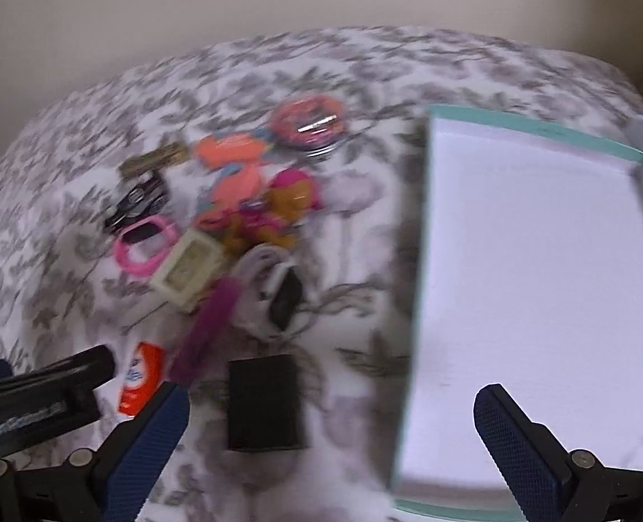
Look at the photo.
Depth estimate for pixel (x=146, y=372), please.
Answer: 19.8 centimeters
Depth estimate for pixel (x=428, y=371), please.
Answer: 18.7 centimeters
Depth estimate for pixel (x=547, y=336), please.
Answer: 18.2 centimeters
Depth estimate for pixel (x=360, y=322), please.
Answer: 21.3 centimeters
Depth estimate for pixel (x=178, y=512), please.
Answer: 16.3 centimeters
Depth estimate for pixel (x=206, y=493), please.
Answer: 16.9 centimeters
